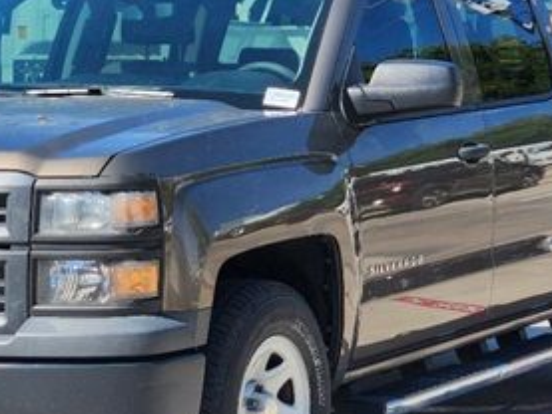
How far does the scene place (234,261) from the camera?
23.8 ft

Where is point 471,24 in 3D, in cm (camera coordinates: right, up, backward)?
(75, 70, -876)

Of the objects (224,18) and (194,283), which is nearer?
(194,283)

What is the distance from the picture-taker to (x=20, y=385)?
21.3 feet

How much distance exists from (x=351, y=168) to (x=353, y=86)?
0.34 meters

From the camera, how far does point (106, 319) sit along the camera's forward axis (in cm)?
656

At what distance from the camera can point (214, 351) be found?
270 inches

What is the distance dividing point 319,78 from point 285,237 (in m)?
0.71

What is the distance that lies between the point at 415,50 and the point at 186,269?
1.95 m

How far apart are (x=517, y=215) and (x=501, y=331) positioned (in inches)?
18.7

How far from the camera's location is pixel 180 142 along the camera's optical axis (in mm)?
6824

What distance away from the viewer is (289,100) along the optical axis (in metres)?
7.48

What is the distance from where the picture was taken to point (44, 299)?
259 inches

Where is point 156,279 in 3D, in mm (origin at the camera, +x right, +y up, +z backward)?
(-347, -211, -6606)

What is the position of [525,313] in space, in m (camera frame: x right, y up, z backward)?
(0.97, -0.42, -8.93)

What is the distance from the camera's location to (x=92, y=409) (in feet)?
21.3

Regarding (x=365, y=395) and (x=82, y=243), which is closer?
(x=82, y=243)

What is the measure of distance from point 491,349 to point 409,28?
1497 millimetres

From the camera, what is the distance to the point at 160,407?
659cm

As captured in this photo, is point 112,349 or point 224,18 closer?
point 112,349

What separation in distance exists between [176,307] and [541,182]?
2596 mm
